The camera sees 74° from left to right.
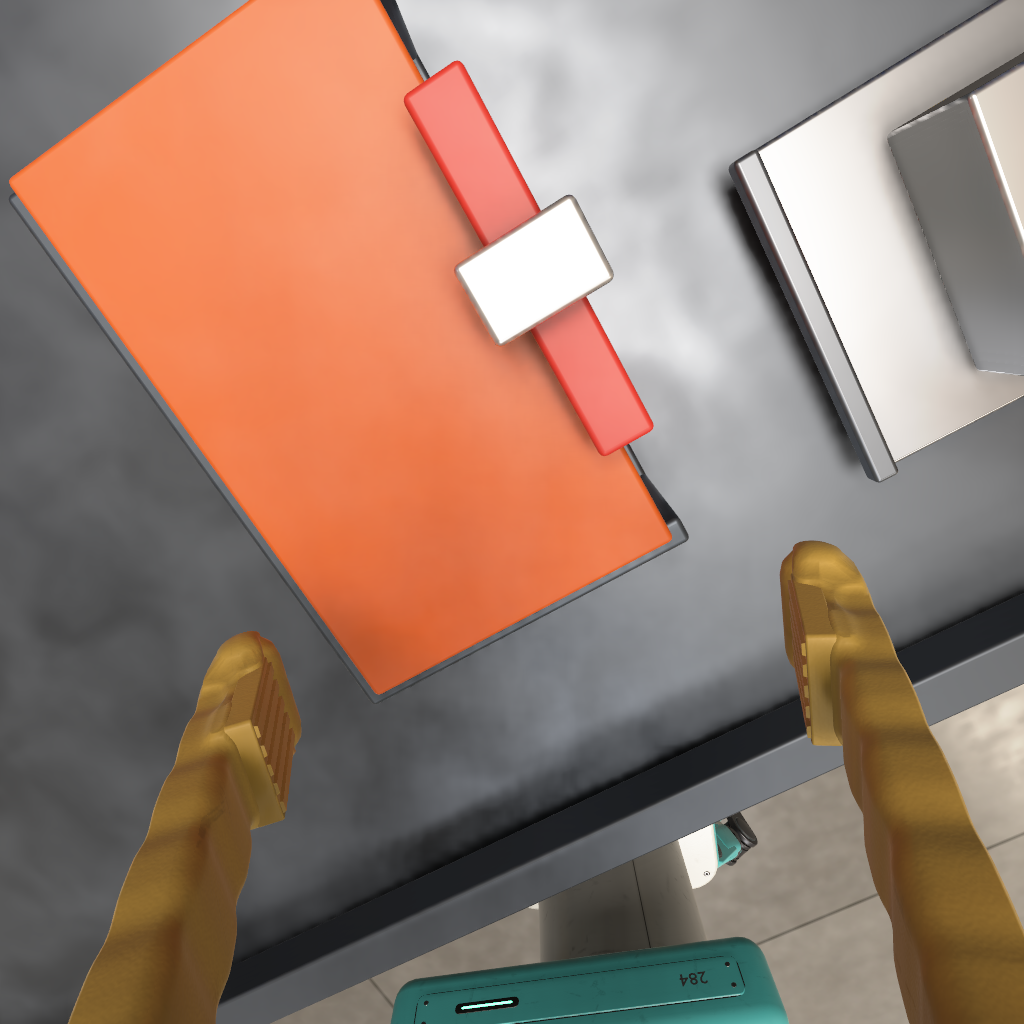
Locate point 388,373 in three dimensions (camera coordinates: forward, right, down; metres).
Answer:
(0.211, -0.039, -0.043)

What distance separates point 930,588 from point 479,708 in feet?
0.732

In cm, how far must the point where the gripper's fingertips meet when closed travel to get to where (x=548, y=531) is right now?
5.9

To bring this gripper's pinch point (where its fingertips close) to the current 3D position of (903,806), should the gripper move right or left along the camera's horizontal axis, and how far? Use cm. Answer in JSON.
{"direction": "right", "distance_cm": 4.7}

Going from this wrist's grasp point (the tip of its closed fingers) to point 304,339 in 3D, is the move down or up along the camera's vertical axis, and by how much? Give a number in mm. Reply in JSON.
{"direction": "up", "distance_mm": 87}

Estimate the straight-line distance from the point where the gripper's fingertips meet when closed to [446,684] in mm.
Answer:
174

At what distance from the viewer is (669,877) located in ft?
2.254

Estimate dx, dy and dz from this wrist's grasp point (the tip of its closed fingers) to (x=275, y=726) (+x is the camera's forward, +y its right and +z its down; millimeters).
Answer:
(-19, -59, 16)

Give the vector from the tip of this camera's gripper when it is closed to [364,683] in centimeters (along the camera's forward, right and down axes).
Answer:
(7.2, -5.8, 2.9)

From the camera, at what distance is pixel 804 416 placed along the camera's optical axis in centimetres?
29.5

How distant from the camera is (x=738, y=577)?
0.317m

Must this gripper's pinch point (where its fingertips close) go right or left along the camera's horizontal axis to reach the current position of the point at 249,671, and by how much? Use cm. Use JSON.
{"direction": "left", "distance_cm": 6.6}

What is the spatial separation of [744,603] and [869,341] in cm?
12.7

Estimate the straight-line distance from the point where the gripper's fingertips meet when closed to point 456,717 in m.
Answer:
0.184

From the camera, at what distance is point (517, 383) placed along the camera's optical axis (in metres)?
0.212

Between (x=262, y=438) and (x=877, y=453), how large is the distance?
9.29 inches

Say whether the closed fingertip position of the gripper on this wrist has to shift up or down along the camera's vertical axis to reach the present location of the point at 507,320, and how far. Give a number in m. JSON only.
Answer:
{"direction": "up", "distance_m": 0.084}

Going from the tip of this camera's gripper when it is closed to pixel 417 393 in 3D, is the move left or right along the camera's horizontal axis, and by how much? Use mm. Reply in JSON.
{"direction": "left", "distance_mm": 34}

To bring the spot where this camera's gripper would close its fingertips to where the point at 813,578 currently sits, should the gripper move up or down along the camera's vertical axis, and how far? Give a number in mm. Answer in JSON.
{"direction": "up", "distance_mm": 19}

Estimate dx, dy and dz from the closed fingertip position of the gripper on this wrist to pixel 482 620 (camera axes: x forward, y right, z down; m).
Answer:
(0.061, -0.015, 0.004)
